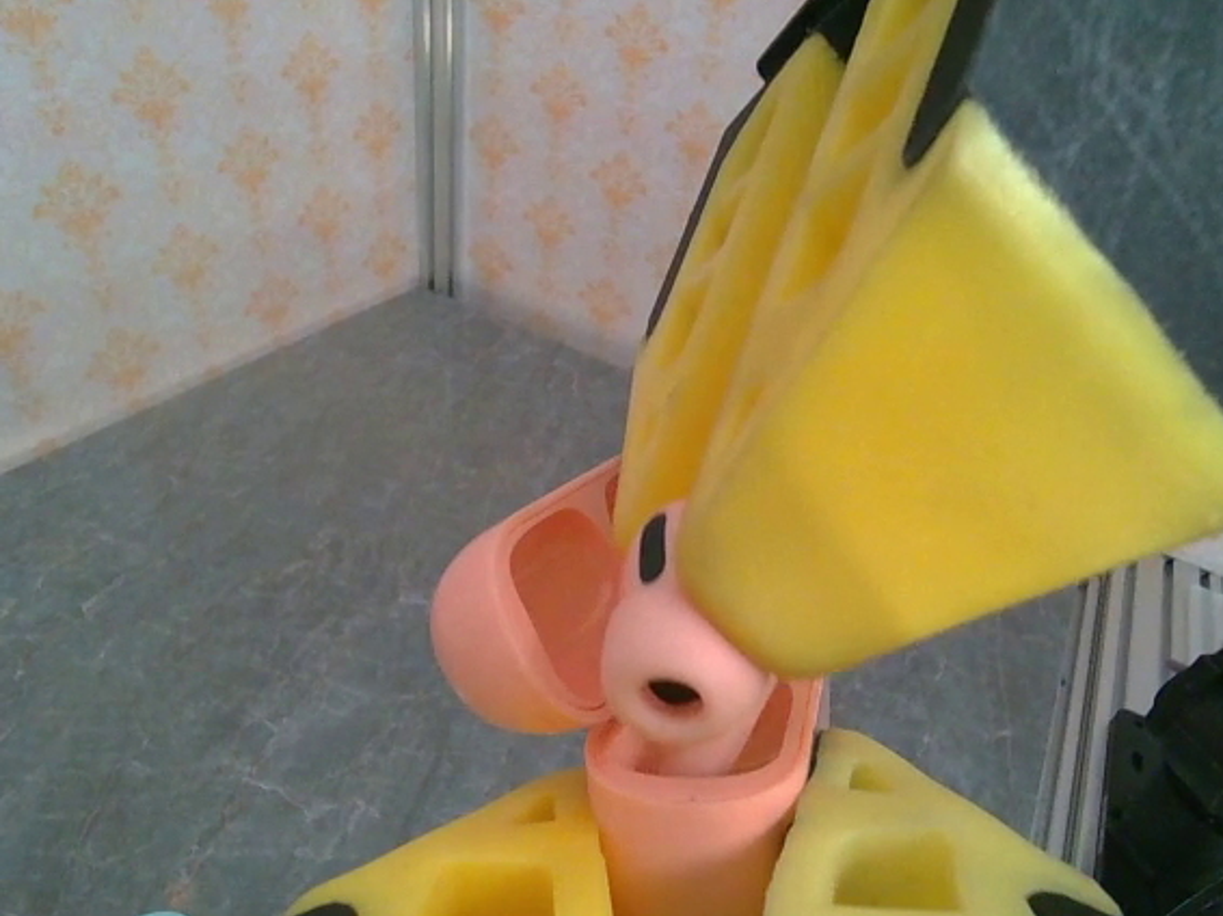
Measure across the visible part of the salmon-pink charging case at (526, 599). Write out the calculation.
Physical size ≈ 2.1 cm
Endpoints: (526, 508), (526, 731)
Size in pixels = 731 - 508 = 223 px
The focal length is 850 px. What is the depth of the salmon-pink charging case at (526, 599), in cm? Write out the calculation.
Depth = focal length × physical size / size in pixels = 850 × 2.1 / 223 = 8.0 cm
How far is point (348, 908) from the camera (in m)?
0.063
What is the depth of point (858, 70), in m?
0.073
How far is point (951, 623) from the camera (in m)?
0.064
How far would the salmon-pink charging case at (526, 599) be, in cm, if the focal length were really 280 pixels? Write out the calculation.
Depth = focal length × physical size / size in pixels = 280 × 2.1 / 223 = 2.6 cm
